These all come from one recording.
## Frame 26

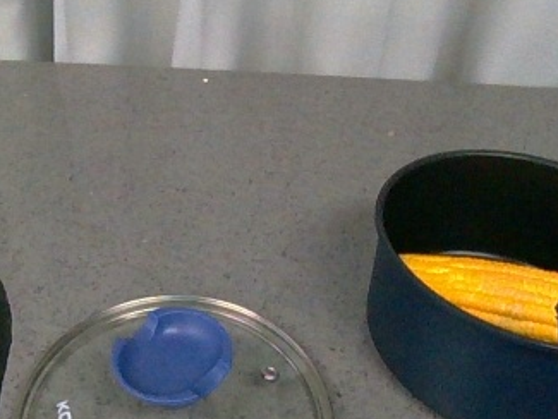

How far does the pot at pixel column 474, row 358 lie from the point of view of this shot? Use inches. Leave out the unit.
13.5

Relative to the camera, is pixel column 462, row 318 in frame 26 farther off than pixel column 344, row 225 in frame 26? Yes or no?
No.

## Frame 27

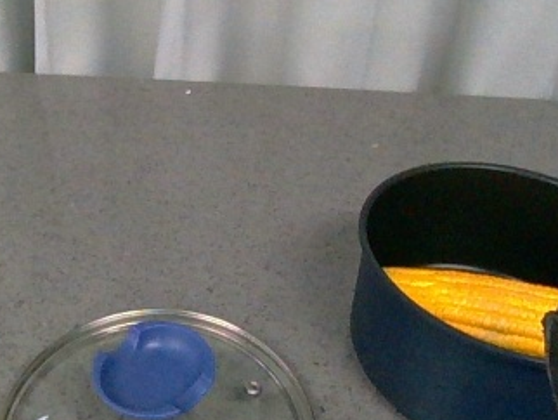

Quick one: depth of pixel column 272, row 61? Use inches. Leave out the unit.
29.1

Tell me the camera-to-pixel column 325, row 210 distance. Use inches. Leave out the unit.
21.6

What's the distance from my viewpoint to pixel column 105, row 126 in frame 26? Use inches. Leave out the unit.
24.4

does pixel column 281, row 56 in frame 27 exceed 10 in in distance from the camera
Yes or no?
Yes.

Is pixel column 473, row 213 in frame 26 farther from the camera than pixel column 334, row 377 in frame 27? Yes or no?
Yes.

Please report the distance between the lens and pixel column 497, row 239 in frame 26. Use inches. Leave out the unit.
19.1

